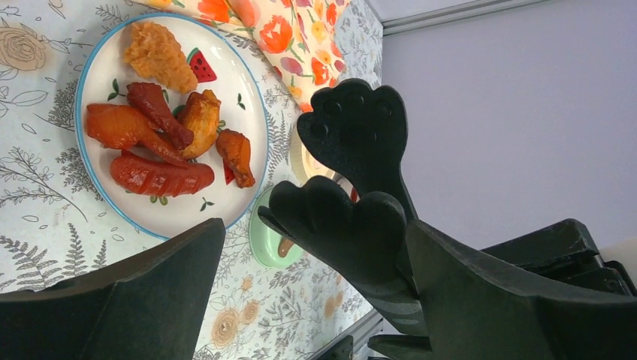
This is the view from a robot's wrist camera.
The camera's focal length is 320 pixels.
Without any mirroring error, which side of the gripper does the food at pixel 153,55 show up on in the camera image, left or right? left
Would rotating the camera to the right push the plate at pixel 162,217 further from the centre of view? yes
